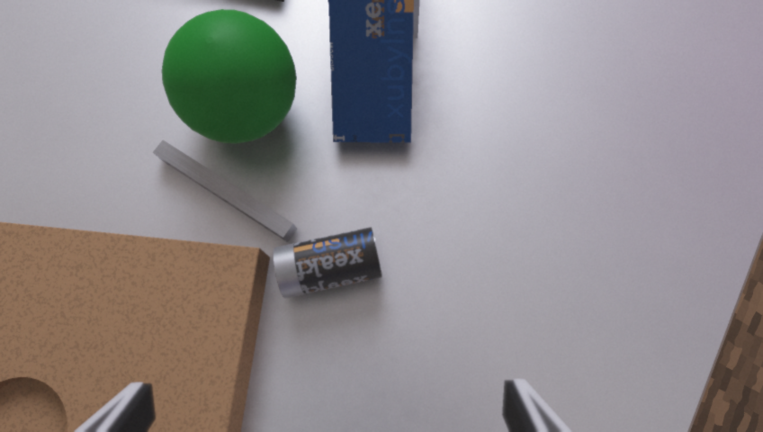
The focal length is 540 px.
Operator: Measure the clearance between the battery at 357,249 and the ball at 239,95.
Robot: 6 cm.
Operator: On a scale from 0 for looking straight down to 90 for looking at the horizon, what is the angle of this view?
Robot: 16 degrees.
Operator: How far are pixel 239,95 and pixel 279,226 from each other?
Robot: 7 cm.
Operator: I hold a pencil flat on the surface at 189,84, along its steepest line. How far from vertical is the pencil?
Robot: 53 degrees.
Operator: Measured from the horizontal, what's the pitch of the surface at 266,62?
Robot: 50 degrees.
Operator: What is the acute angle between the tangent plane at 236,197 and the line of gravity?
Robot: 90 degrees.
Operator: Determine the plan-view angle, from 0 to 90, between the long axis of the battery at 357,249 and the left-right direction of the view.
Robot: 12 degrees.
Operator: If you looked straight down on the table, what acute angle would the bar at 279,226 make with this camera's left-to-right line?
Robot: 33 degrees.
